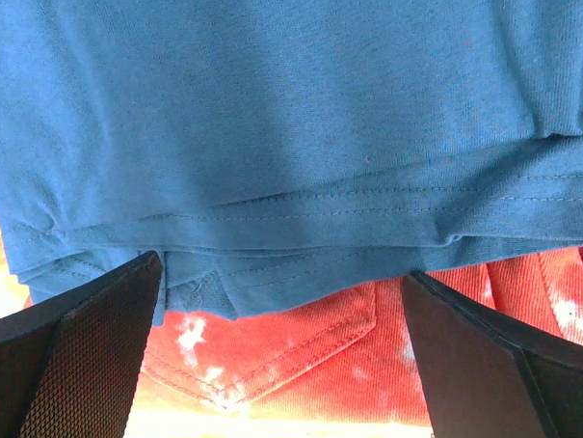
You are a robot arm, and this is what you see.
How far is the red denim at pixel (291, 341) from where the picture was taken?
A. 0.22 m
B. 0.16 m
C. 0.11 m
B
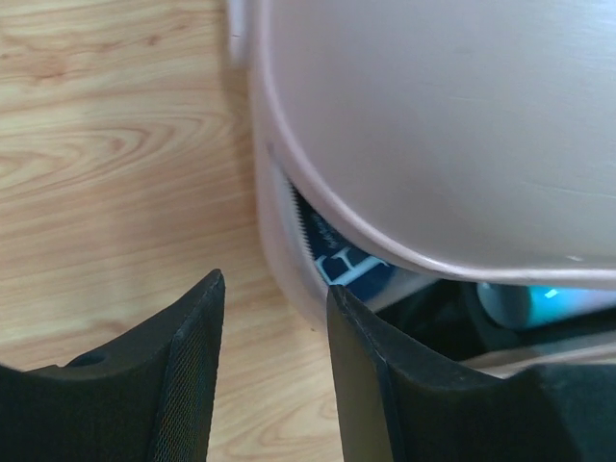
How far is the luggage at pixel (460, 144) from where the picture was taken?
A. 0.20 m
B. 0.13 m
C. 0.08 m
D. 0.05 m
B
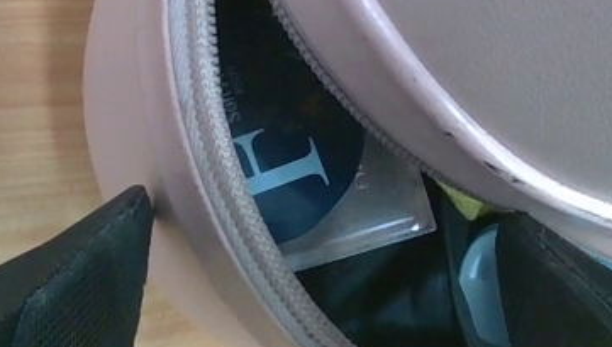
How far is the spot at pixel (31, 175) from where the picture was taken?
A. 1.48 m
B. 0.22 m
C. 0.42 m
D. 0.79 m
B
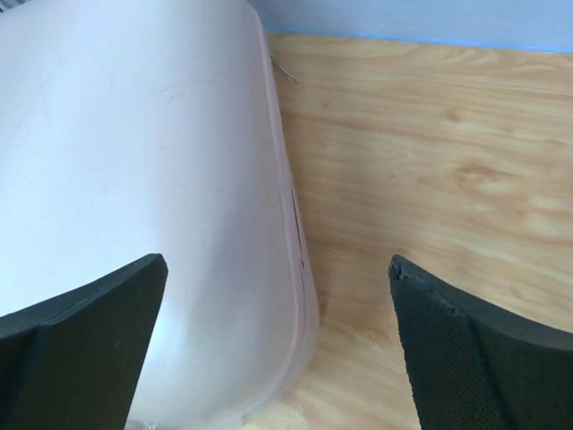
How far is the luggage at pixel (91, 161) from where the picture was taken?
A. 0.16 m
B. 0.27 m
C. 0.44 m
B
